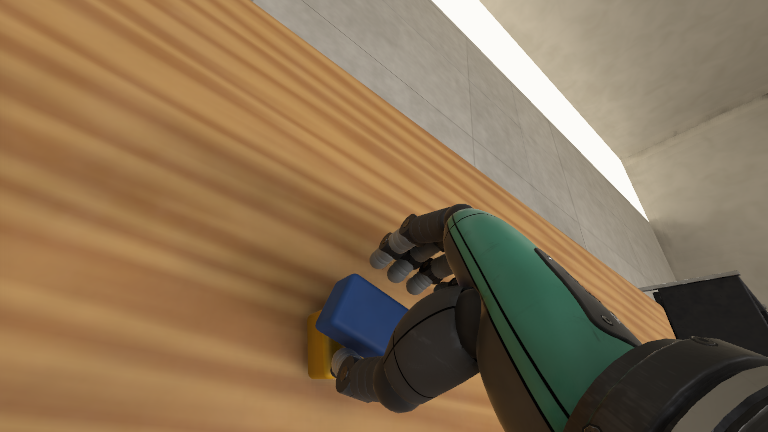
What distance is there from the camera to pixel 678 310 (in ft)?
6.367

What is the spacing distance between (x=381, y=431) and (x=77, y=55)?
1.023 ft

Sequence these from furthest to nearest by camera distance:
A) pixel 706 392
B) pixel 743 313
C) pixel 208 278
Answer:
pixel 743 313 → pixel 208 278 → pixel 706 392

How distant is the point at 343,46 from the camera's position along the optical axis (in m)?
1.899

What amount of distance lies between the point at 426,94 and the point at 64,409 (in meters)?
2.491

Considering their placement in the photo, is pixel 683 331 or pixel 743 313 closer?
pixel 743 313

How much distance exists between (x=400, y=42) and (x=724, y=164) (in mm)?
6935

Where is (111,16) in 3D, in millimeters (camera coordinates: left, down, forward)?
(190, -139, 203)

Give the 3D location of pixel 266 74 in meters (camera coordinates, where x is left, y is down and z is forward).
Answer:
(0.108, -0.129, 0.267)

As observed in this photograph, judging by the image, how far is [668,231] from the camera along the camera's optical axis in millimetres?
5695

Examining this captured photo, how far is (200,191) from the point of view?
0.192 meters

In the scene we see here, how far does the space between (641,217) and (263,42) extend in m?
7.504

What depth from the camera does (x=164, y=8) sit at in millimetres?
231

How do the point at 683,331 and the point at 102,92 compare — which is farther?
the point at 683,331

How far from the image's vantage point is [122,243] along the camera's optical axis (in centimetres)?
15.8

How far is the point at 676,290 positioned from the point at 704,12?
538.3cm

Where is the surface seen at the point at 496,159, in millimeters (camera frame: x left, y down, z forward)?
(-1021, -513, 2645)

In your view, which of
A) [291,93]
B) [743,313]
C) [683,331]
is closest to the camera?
[291,93]

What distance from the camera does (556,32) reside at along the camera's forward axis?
501.2 cm

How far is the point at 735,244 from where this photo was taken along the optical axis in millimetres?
4894

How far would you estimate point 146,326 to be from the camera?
0.493 feet

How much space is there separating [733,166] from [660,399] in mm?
8310

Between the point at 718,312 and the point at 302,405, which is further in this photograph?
the point at 718,312
